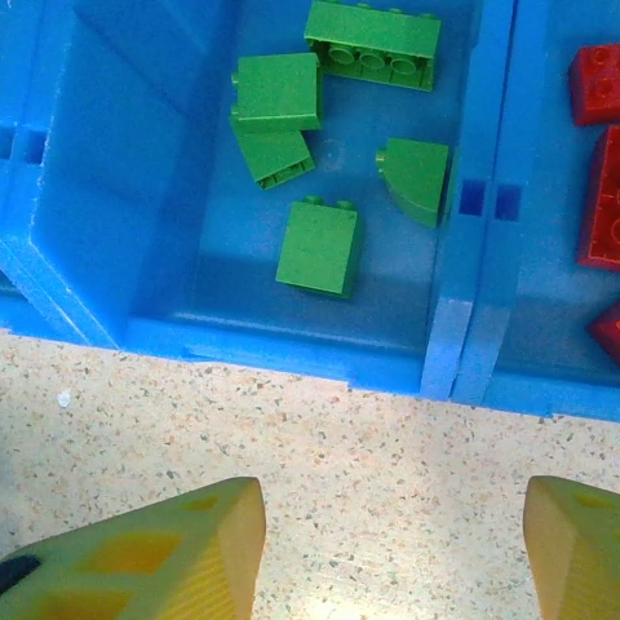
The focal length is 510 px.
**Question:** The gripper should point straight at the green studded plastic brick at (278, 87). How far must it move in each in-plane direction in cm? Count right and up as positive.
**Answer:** [-5.3, +6.4]

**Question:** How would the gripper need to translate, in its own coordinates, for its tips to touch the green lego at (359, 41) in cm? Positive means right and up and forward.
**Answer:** [-1.5, +8.3, +20.2]

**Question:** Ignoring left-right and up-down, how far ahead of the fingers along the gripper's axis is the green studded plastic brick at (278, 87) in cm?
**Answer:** 19.4

